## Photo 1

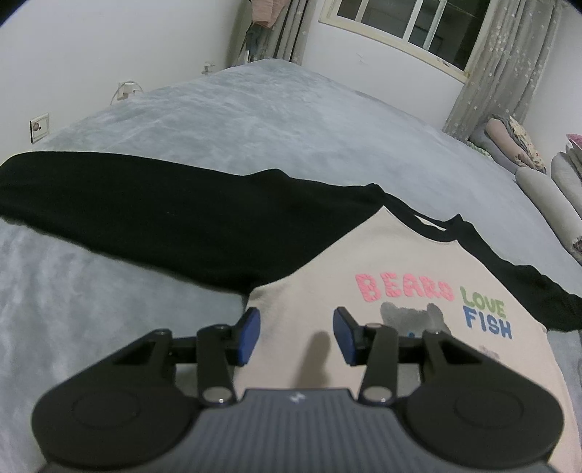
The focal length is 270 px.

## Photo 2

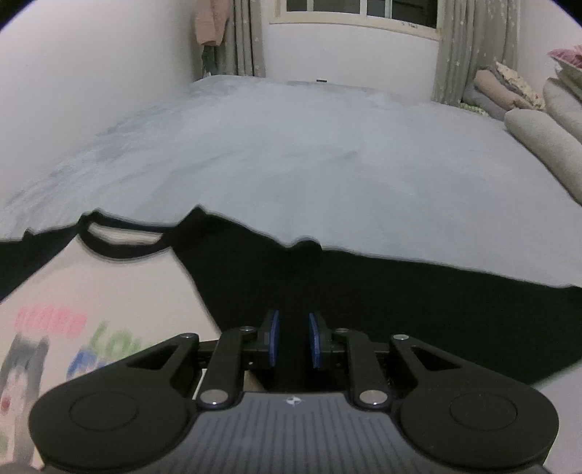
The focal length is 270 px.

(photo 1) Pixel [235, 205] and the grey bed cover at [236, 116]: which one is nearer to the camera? pixel [235, 205]
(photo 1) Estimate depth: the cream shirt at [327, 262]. ~216 millimetres
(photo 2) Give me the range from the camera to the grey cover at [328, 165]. ~372 millimetres
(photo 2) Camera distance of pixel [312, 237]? ~250 millimetres
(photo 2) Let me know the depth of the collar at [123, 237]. ~231 millimetres
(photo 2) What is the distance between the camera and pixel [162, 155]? ~416 millimetres
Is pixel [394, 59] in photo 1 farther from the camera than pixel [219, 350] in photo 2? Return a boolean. true
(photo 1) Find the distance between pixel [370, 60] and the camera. ~1884 millimetres
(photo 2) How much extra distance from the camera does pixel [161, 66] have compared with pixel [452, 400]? ~1447 millimetres
